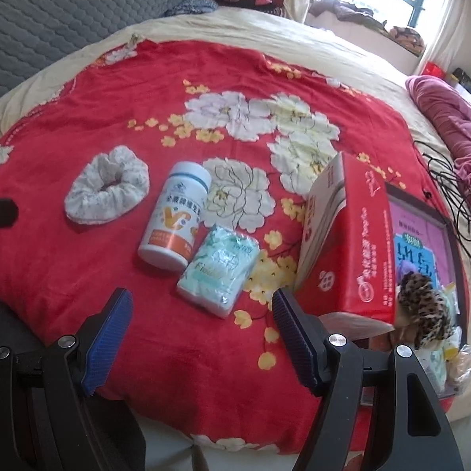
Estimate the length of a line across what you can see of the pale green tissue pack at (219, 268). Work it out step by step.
Real size ≈ 5.1 cm
Endpoints: (194, 256), (244, 281)
Apparent size = √((244 − 194)² + (281 − 256)²) = 56 px
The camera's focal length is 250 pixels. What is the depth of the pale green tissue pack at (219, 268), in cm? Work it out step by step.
Depth = focal length × real size / apparent size = 250 × 5.1 / 56 = 22.8 cm
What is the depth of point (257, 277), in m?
0.24
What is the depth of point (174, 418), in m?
0.17
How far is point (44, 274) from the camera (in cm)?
21.6
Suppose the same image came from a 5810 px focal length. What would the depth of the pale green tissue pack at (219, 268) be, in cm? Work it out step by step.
Depth = focal length × real size / apparent size = 5810 × 5.1 / 56 = 529.1 cm
